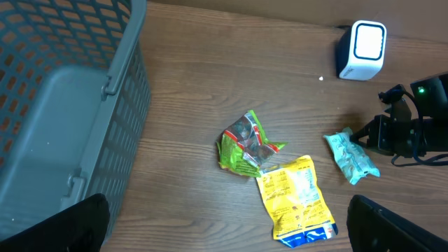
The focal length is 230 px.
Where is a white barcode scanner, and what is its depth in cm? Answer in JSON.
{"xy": [361, 45], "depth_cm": 54.6}
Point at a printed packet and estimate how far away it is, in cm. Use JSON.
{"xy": [297, 209], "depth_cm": 47.7}
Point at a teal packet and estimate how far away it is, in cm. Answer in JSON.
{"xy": [355, 164], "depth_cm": 49.0}
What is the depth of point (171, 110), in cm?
53.3
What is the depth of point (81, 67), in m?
0.506
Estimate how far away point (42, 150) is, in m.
0.458
